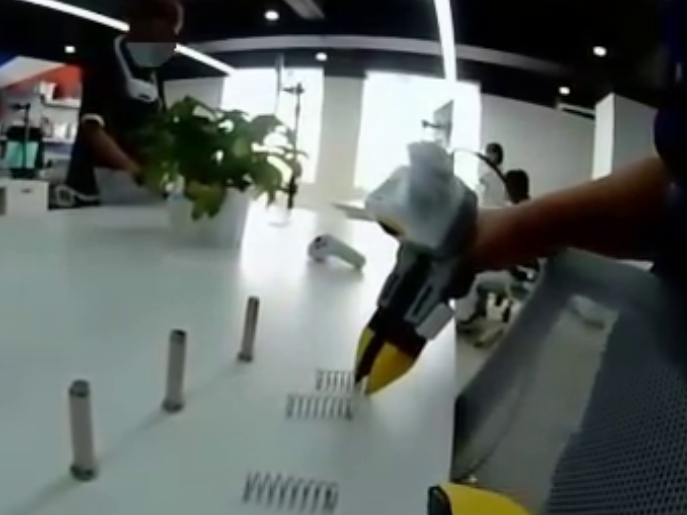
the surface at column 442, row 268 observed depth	0.34 metres
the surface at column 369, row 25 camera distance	4.37 metres
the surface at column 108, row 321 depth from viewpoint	0.40 metres
